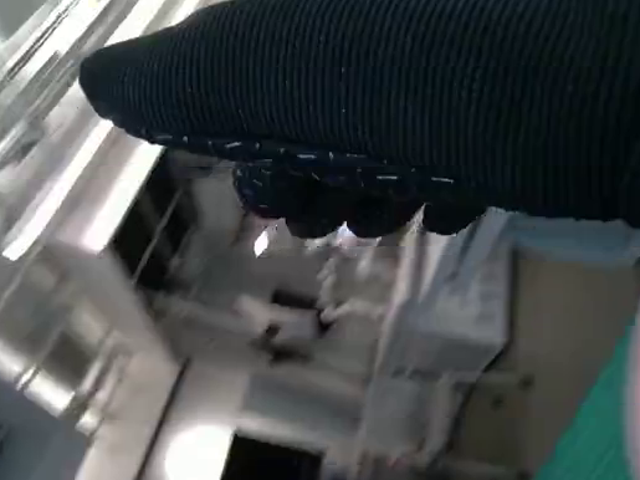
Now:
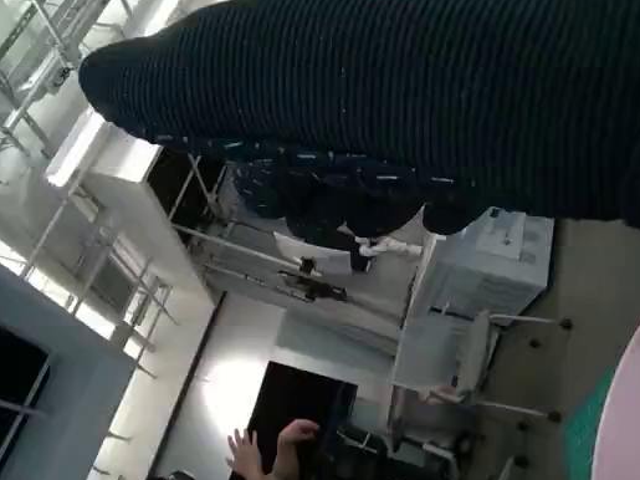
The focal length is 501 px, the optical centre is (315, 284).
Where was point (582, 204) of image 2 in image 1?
on the gripper
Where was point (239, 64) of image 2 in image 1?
moved
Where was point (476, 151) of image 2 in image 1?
on the gripper
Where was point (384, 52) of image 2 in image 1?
moved
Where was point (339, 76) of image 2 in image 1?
moved
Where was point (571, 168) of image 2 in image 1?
on the gripper
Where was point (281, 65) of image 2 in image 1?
moved
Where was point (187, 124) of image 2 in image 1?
on the gripper
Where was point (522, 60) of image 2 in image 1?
on the gripper
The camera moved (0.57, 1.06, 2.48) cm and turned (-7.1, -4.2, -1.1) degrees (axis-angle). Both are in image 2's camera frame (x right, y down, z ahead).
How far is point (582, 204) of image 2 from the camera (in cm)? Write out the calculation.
Same point in image 1: it moves with the camera, so can't triangulate
Estimated depth ~ 8.1 cm
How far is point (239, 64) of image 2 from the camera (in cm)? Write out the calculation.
Same point in image 1: it moved, so can't triangulate
Estimated depth ~ 9.3 cm
